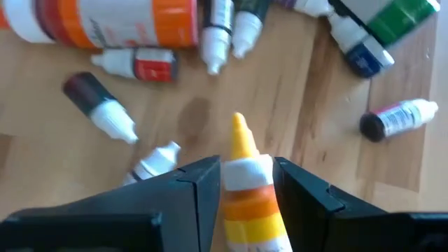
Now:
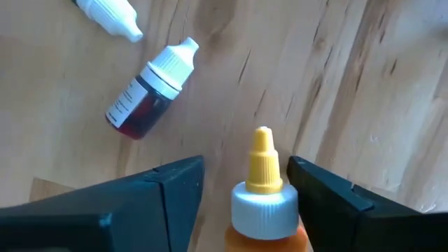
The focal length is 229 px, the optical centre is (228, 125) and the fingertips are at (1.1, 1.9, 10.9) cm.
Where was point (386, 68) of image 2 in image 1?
[319, 158]
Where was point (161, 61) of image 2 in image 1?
[151, 160]
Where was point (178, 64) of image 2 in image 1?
[163, 161]
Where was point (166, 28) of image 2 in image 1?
[155, 132]
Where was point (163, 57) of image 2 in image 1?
[153, 157]
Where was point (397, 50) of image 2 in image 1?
[326, 144]
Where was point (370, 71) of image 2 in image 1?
[308, 160]
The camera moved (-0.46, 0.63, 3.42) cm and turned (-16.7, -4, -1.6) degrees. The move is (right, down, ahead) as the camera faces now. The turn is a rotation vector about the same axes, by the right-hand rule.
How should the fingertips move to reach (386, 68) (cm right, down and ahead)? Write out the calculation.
In image 1: (319, 158)
Lens distortion: small
With the camera's turn undone = (319, 158) rotated by (16.7, 4, 1.6) degrees = (338, 94)
Disparity in x = 338 - 386 = -48 px
Pixels from centre = 338 - 228 = 110 px
Depth = (focal length × move right - pixels from centre × move ahead) / disparity = (229 × (-0.46) - 110 × 3.42) / (-48) = (-105.34 - 376.2) / (-48) = -481.54 / (-48) = 10.0 cm
Right of the camera = (x - centre x) × depth / focal length = (386 - 228) × 10.0 / 229 = 6.9 cm
Down from the camera = (y - centre y) × depth / focal length = (68 - 125) × 10.0 / 229 = -2.5 cm
From the fingertips = (right, down, depth) - fingertips = (6.9, -2.5, 10.0) - (1.1, 1.9, 10.9) = (5.8, -4.4, -0.9) cm
Between the fingers? no
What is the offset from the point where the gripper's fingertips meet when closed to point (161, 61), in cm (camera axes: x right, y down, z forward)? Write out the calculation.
In image 1: (151, 160)
Lens distortion: small
With the camera's turn undone = (151, 160) rotated by (16.7, 4, 1.6) degrees = (169, 91)
Disparity in y = 91 - 61 = 30 px
Pixels from centre = 91 - 125 = -34 px
Depth = (focal length × move down - pixels from centre × move ahead) / disparity = (229 × 0.63 - (-34) × 3.42) / 30 = (144.27 - (-116.28)) / 30 = 260.55 / 30 = 8.7 cm
Right of the camera = (x - centre x) × depth / focal length = (161 - 228) × 8.7 / 229 = -2.5 cm
Down from the camera = (y - centre y) × depth / focal length = (61 - 125) × 8.7 / 229 = -2.4 cm
From the fingertips = (right, down, depth) - fingertips = (-2.5, -2.4, 8.7) - (1.1, 1.9, 10.9) = (-3.6, -4.3, -2.2) cm
Between the fingers? no
